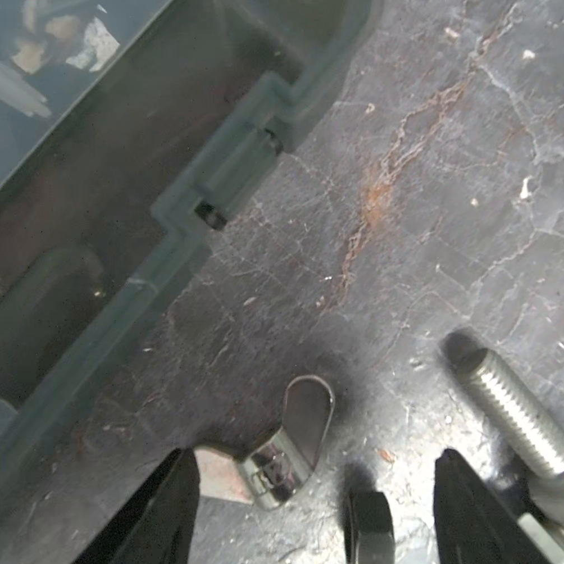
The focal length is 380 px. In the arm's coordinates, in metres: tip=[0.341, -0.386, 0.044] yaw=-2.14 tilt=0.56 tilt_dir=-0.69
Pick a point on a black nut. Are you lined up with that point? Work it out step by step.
Black nut: at (370, 528)
Where the gripper would land: (301, 429)
Gap right in the image ~ 0.019 m
Gap up in the image ~ -0.021 m
Image right, in the arm's axes = (cos(yaw), sin(yaw)) = (cos(-2.14), sin(-2.14)) = (-0.539, -0.842)
Image up, in the arm's axes = (-sin(yaw), cos(yaw)) = (0.842, -0.539)
Move = gap right * image right + gap up * image up = 0.019 * (-0.539, -0.842) + (-0.021) * (0.842, -0.539) = (-0.028, -0.005) m
Goal = tip + move = (0.341, -0.386) + (-0.028, -0.005) = (0.313, -0.391) m
Length of the move = sqrt((-0.028)**2 + (-0.005)**2) = 0.028 m
Lined up (within 0.02 m)? 0.028 >= 0.02, so no
